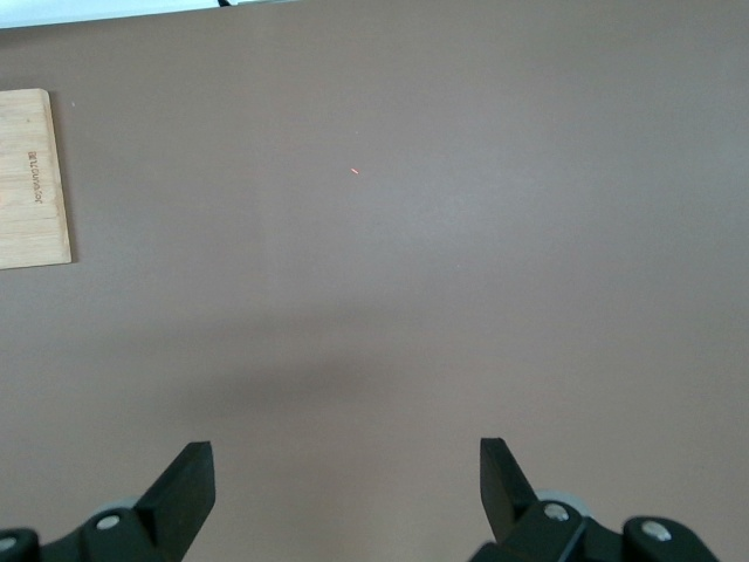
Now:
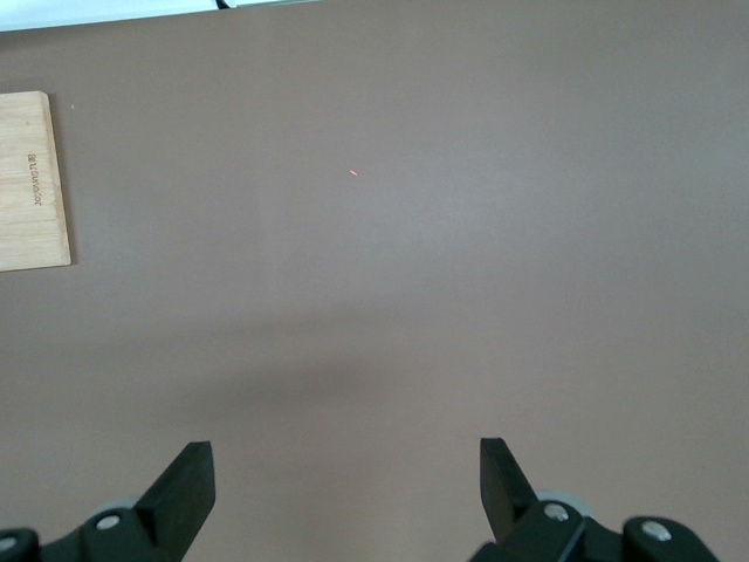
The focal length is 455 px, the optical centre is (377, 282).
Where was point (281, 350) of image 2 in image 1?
[282, 349]
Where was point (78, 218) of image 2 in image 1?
[79, 216]
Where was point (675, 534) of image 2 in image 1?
on the gripper
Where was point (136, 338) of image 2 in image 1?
[136, 337]
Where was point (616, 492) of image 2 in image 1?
[617, 492]
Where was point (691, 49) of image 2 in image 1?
[693, 48]
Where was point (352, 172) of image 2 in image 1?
[354, 171]
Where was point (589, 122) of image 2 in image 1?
[591, 121]
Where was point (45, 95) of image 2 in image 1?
[45, 92]
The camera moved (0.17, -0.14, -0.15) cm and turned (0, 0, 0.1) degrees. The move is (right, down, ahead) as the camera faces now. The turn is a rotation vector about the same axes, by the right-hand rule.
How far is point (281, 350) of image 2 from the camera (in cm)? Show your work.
Same point in image 1: (282, 349)
Lens distortion: small
With the camera's turn undone = (282, 349) rotated by (0, 0, -0.1) degrees = (282, 349)
Shift in x = 282 − 281 = 1 px, too small to triangulate
Depth by eye ≈ 64.6 cm
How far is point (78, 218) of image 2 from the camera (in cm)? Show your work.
Same point in image 1: (79, 216)
Lens distortion: small
With the camera's turn undone = (79, 216) rotated by (0, 0, -0.1) degrees = (79, 217)
Shift in x = 79 − 78 = 1 px, too small to triangulate
Depth by eye ≈ 63.5 cm
